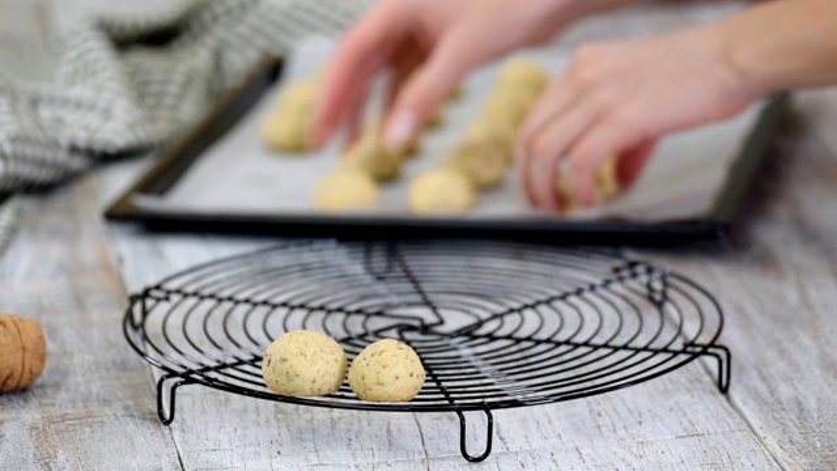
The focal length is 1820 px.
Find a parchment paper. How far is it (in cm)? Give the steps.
Position in the image: (296, 179)
Endpoints: (134, 200), (735, 158)
Apparent span = sqrt((735 - 134)^2 + (200 - 158)^2) = 602 px
Physical span: about 38.0 cm
Distance from the camera = focal length * physical span / apparent span = 1820 * 38.0 / 602 = 114.9 cm
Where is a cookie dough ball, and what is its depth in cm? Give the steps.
Position in the image: (304, 364)
Endpoints: (262, 366), (345, 363)
Apparent span = sqrt((345 - 262)^2 + (366 - 363)^2) = 83 px
Physical span: about 3.7 cm
Distance from the camera = focal length * physical span / apparent span = 1820 * 3.7 / 83 = 81.1 cm
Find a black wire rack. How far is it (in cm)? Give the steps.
Position in the image: (438, 314)
Endpoints: (124, 319), (721, 325)
Apparent span = sqrt((721 - 124)^2 + (325 - 319)^2) = 597 px
Physical span: about 29.9 cm
Distance from the camera = focal length * physical span / apparent span = 1820 * 29.9 / 597 = 91.2 cm
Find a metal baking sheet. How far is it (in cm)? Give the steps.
Position in the image: (284, 182)
Endpoints: (143, 177), (750, 177)
Apparent span = 750 - 143 = 607 px
Physical span: about 37.3 cm
Distance from the camera = focal length * physical span / apparent span = 1820 * 37.3 / 607 = 111.8 cm
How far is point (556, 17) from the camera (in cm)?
110.9
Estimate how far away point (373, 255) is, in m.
0.99
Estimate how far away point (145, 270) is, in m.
0.99
